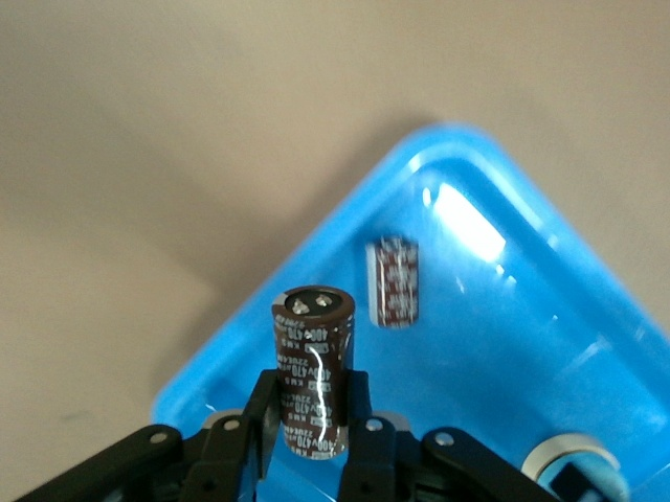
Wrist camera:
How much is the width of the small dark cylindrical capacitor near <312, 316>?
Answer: 24 mm
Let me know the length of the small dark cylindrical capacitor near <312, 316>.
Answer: 64 mm
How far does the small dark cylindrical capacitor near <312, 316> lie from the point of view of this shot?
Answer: 138 mm
